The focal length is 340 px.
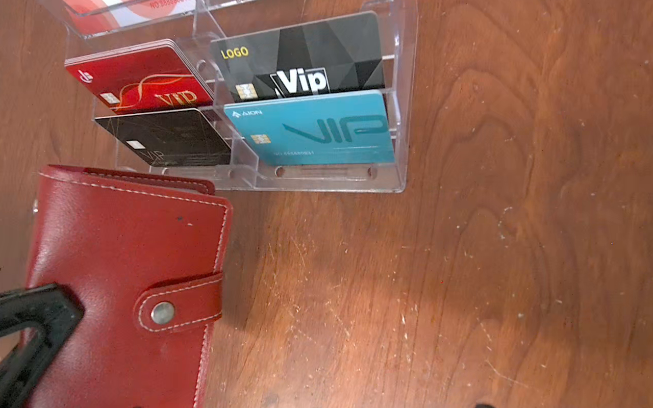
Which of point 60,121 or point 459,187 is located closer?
point 459,187

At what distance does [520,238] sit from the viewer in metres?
0.178

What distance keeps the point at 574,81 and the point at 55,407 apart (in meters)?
0.278

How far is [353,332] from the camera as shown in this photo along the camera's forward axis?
7.62 inches

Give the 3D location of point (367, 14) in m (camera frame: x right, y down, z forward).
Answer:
(0.016, -0.072, 0.148)

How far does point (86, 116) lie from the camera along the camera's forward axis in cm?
31.3

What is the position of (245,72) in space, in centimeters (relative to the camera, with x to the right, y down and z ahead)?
(-4.3, -6.4, 18.2)

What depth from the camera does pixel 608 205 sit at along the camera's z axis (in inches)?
6.69

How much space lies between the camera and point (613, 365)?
6.14 inches

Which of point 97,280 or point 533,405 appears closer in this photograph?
point 97,280

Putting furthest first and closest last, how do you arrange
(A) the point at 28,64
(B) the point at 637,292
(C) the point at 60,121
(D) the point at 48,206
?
1. (A) the point at 28,64
2. (C) the point at 60,121
3. (B) the point at 637,292
4. (D) the point at 48,206

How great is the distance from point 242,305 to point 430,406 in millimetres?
123

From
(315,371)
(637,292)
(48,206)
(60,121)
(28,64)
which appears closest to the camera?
(48,206)

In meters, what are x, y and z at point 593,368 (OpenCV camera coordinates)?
(0.121, 0.070, 0.158)

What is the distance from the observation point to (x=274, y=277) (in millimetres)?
216

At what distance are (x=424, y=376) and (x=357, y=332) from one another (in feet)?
0.133

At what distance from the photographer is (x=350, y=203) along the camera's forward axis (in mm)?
211

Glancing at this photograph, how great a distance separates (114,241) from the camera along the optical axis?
5.34 inches

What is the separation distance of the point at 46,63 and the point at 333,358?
39.9cm

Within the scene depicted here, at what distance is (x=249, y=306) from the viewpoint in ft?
0.715

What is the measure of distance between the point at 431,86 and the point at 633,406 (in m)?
0.173

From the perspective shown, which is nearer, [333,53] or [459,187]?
[333,53]

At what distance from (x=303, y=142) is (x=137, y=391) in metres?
0.144
